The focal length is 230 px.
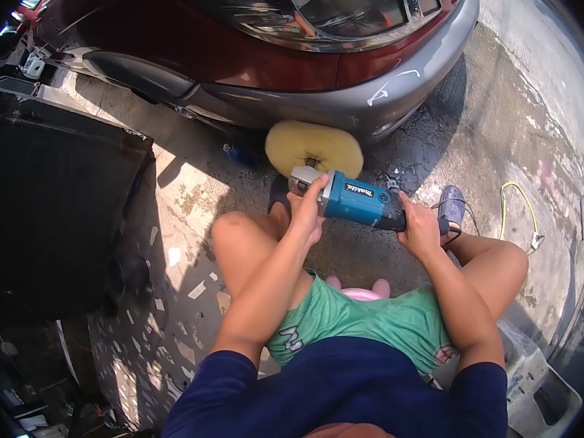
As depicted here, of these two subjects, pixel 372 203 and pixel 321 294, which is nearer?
pixel 372 203

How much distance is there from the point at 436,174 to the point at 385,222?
21.71 inches

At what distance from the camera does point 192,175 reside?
1.076 m

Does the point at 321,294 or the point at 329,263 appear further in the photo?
the point at 329,263

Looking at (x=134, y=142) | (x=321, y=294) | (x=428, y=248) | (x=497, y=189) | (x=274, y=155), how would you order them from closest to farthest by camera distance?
(x=428, y=248) → (x=321, y=294) → (x=274, y=155) → (x=497, y=189) → (x=134, y=142)

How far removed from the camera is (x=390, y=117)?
1.616 ft

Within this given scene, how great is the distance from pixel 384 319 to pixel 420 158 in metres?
0.673

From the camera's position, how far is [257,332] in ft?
1.170

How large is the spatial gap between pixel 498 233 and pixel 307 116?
97.4 centimetres

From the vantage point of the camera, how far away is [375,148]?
2.738ft

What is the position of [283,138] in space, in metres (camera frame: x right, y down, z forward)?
(-0.020, -0.182, 0.490)

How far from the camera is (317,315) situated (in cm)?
45.3

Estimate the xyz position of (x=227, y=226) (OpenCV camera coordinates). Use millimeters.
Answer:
(-131, 15, 447)

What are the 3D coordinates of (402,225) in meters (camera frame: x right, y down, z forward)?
(0.237, 0.012, 0.442)

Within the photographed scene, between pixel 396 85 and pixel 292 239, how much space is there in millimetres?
343

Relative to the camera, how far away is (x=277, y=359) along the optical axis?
46.0 centimetres

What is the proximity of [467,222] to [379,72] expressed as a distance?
2.524 feet

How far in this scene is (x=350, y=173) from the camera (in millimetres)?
510

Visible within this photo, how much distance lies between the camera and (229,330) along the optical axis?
1.141 ft

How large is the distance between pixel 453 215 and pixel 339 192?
556 millimetres

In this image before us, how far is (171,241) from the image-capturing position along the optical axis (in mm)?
1118

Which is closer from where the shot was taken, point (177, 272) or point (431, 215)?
point (431, 215)

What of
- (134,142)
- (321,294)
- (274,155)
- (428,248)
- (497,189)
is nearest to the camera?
(428,248)
